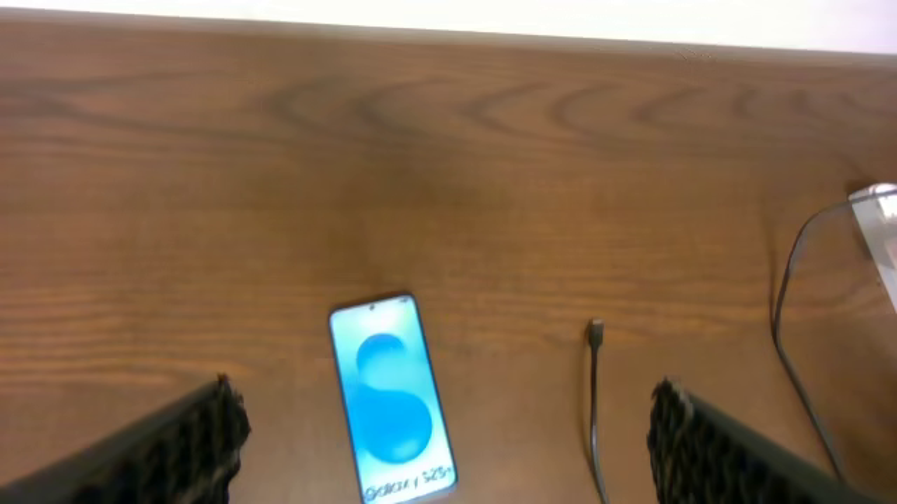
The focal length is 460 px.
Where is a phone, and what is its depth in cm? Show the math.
Position in the image: (390, 396)
Endpoints: (347, 410), (436, 390)
Span in pixels = √((436 − 347)² + (410 − 390)²) = 91 px
Real span ≈ 7.2 cm
Distance from the camera = focal length × real span / span in pixels = 460 × 7.2 / 91 = 36.4 cm
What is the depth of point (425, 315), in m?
0.397
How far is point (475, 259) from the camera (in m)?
0.421
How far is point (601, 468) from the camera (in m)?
0.383
